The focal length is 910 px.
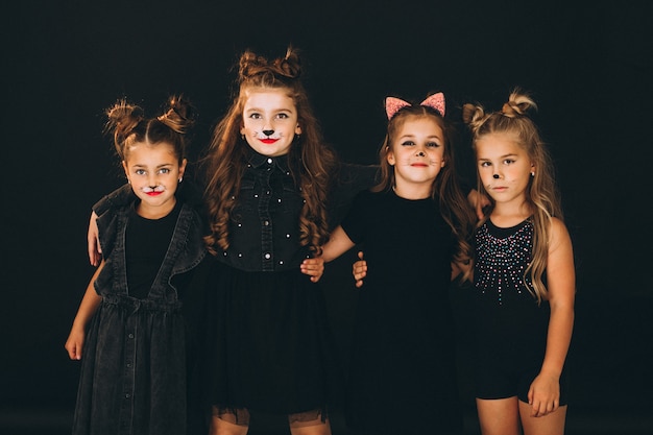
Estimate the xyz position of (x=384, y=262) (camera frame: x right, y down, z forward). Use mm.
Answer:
(199, 154, 3135)

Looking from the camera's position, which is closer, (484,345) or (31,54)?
(484,345)

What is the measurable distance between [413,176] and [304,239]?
1.44 feet

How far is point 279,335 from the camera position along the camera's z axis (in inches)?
123

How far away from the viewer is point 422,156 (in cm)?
307

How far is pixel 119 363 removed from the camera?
10.00 ft

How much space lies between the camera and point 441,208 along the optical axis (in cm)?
315

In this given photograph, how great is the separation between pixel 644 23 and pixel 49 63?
258 centimetres

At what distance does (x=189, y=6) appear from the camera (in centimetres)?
399

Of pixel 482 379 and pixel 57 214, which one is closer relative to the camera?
pixel 482 379

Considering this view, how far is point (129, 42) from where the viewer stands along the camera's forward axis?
4000 mm

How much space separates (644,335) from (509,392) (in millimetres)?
1331

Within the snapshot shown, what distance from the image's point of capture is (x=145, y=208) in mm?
3207

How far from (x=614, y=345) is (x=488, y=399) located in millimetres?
1291

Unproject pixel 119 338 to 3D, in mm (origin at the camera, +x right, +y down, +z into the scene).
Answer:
(-693, 405, 3053)

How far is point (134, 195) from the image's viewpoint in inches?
129

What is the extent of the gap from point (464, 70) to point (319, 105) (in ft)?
2.13

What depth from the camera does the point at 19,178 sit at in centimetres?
409

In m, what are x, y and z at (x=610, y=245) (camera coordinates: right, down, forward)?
(1.25, 0.12, 4.02)

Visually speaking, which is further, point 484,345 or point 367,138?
point 367,138

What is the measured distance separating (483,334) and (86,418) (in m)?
1.37
